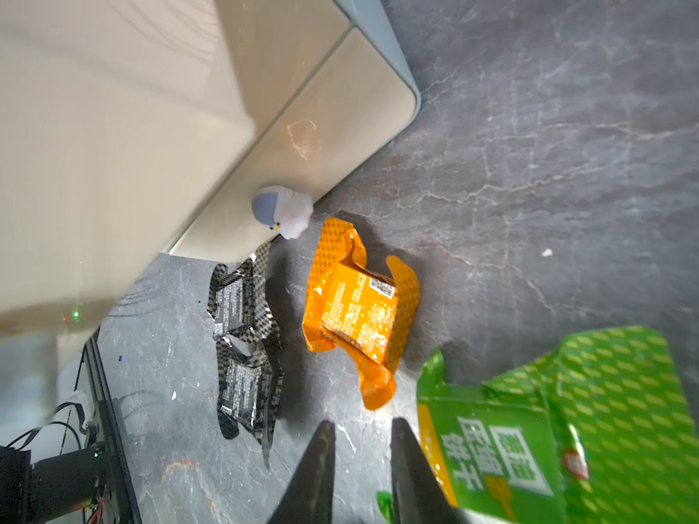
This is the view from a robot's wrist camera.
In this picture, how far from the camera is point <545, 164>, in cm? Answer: ~10.5 centimeters
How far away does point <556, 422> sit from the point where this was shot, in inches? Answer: ~3.4 inches
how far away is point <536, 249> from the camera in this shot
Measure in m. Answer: ~0.104 meters
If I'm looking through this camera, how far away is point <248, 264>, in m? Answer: ~0.214 meters
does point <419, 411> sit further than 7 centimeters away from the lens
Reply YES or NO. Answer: YES
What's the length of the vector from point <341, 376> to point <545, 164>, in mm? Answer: ~131 millimeters
